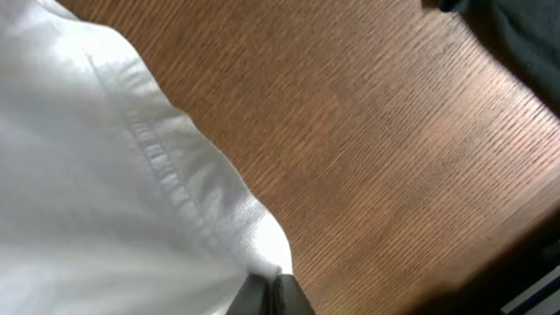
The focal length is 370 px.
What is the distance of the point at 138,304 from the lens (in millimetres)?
213

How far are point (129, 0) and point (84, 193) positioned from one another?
0.321 ft

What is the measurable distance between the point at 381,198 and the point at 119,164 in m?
0.136

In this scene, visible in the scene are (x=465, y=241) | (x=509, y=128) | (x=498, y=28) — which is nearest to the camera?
(x=498, y=28)

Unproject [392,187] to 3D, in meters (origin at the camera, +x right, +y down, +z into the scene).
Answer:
(0.059, 0.016, 0.198)

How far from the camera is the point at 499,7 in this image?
157 mm

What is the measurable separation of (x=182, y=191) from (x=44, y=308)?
0.118 metres

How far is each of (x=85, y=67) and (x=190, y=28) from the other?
0.171 feet

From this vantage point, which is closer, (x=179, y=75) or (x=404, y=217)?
(x=179, y=75)

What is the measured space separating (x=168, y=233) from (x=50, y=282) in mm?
80

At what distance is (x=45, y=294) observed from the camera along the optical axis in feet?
0.693

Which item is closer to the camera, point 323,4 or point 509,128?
point 323,4

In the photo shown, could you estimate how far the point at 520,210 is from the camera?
0.673 ft

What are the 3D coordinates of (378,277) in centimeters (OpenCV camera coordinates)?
(5.8, 7.0, 22.0)

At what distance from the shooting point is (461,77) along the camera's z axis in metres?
0.177

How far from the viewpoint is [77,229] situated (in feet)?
0.639

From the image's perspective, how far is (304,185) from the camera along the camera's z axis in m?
0.196

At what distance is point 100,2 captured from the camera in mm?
160

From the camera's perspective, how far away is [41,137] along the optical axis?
17.7cm

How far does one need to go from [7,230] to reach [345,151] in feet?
0.604

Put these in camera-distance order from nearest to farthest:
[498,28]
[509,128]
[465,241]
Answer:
[498,28]
[509,128]
[465,241]

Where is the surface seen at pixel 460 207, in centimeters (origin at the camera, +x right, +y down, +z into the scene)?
(9.7, 2.7, 20.3)

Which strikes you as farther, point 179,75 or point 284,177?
point 284,177
